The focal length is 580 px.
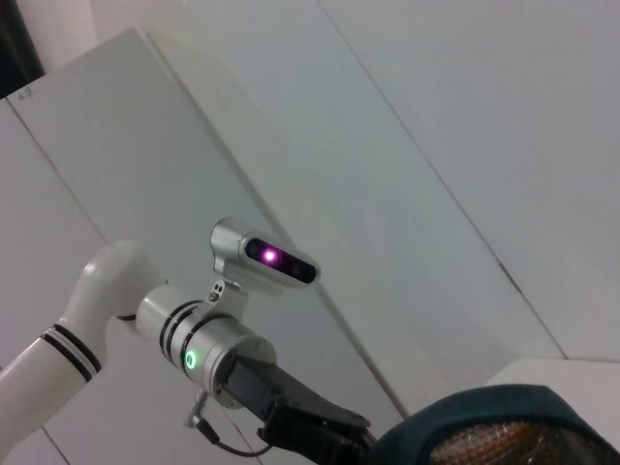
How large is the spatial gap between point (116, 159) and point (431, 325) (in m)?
0.87

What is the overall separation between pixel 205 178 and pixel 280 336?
1.463 ft

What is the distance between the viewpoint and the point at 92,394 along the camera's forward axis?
140.5cm

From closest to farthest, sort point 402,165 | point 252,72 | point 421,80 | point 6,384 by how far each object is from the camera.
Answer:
1. point 6,384
2. point 421,80
3. point 402,165
4. point 252,72

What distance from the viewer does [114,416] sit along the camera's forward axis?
1.41 m

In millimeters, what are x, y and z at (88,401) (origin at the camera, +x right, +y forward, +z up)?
(-539, 1403, -396)

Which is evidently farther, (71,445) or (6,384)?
(71,445)

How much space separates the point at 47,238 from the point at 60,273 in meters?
0.09

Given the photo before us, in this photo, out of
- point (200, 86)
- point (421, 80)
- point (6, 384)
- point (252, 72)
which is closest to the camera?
point (6, 384)

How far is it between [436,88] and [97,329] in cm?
42.6

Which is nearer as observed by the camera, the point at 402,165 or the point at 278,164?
the point at 402,165

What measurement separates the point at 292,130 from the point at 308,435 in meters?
0.77

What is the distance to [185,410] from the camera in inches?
57.00

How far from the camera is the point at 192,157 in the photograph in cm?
147.9

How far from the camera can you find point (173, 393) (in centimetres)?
144.4

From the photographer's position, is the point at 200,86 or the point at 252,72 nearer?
the point at 252,72

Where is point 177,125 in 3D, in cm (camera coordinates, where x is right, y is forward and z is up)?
(-34.7, 147.6, 27.4)

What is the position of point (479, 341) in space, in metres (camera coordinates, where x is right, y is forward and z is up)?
(0.260, 0.940, -0.171)

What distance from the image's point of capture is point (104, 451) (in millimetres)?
1407

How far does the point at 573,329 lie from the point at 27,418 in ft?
1.95

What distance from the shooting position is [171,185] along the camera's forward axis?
4.803ft

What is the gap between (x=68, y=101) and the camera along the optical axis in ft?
4.68

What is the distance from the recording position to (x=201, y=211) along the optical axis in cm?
147.7
